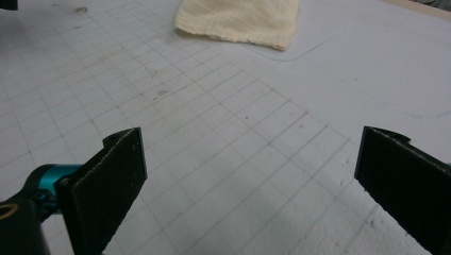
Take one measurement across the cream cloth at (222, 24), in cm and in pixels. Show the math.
Physical size ≈ 14.6 cm
Edges: (176, 24), (295, 24)
Size in pixels = 295 - 176 = 119 px
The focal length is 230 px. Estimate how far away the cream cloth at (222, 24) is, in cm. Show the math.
Depth = focal length · physical size / size in pixels = 230 · 14.6 / 119 = 28.2 cm
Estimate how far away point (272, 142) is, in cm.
17.5
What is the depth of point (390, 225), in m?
0.14
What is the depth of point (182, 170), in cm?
16.2
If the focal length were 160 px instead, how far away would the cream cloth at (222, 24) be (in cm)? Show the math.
Depth = focal length · physical size / size in pixels = 160 · 14.6 / 119 = 19.6 cm
